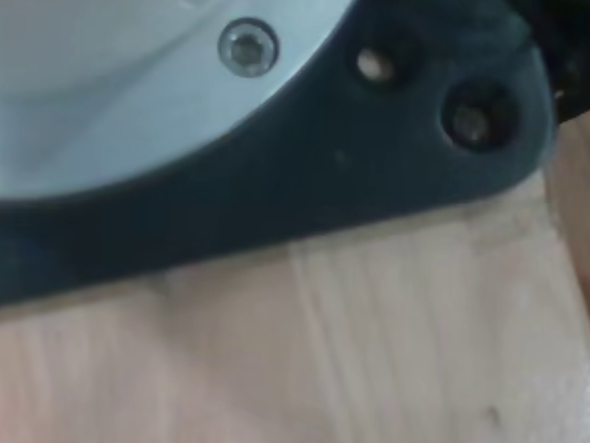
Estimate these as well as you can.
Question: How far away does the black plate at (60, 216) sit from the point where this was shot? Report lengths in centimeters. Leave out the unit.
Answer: 16.3

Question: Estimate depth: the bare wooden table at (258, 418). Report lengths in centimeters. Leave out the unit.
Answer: 18.7

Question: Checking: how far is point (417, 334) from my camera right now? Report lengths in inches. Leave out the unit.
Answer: 7.6

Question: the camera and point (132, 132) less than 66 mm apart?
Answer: No.

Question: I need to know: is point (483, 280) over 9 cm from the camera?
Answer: Yes.

